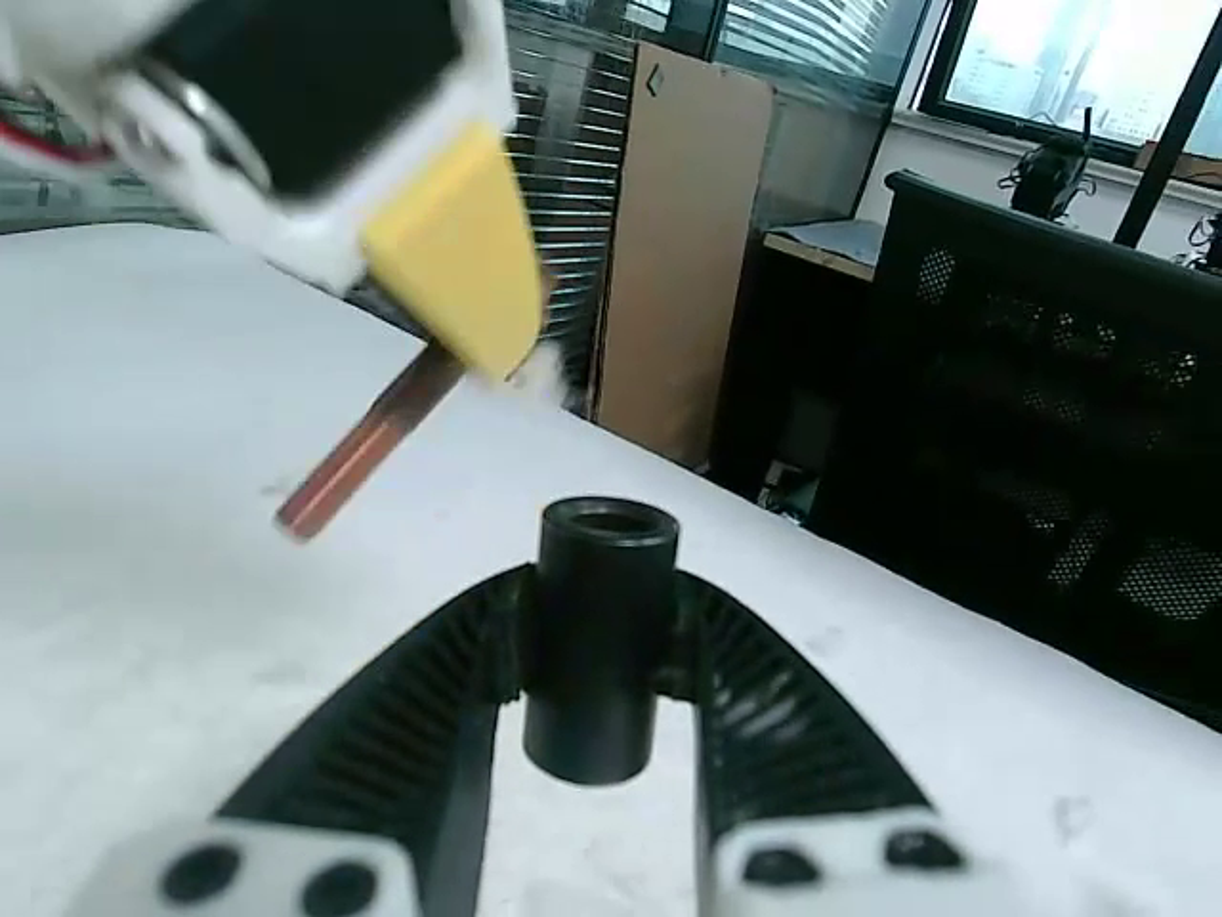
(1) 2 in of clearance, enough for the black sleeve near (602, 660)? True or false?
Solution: True.
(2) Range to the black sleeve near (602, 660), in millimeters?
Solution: 117 mm.
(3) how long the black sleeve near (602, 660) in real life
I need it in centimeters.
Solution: 4.1 cm.
